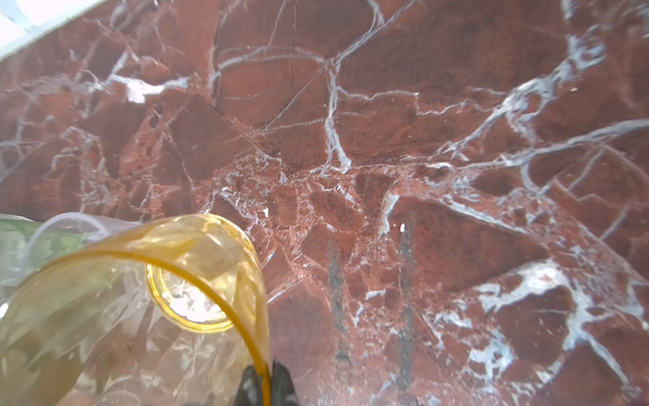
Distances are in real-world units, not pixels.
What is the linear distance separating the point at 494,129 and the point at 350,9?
13.5 centimetres

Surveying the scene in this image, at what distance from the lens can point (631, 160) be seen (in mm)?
239

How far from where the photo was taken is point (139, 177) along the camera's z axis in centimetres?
26.8

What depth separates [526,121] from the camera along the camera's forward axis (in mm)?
245

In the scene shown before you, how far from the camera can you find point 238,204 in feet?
0.848

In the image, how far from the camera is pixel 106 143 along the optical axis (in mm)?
272

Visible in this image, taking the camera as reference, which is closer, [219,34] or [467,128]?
[467,128]

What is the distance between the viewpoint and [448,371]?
24.0 cm

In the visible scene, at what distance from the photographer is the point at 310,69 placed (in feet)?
0.851

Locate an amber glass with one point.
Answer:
[124,354]

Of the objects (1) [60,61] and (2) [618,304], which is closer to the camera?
(2) [618,304]

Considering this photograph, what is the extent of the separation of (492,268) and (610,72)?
137 millimetres

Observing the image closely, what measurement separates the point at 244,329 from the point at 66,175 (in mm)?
305

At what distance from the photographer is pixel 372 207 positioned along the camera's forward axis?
25.0 centimetres

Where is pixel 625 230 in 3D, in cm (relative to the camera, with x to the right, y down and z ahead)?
(17.9, 1.5, 23.8)

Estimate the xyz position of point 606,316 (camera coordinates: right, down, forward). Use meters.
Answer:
(0.167, 0.064, 0.236)

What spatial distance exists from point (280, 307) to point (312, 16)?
220mm
